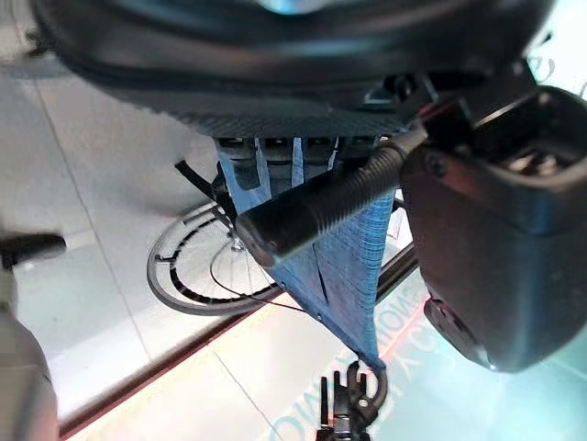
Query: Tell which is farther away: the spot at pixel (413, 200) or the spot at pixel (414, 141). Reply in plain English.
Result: Probably the spot at pixel (414, 141).
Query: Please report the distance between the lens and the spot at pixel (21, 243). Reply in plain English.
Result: 648 mm, roughly.
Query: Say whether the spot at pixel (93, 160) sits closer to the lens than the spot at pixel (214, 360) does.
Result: yes
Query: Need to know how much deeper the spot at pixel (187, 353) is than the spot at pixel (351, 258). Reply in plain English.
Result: Looks like 979 mm.
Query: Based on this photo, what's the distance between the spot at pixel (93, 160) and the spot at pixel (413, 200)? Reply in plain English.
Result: Straight line: 834 mm.
